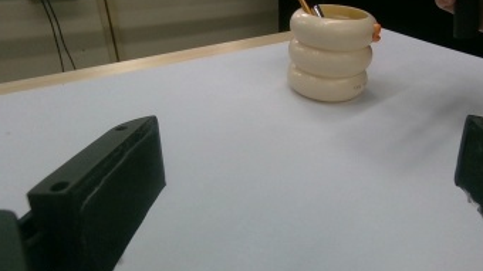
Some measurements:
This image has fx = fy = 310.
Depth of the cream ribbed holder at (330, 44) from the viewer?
33 cm

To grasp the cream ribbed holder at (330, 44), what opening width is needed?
10 cm

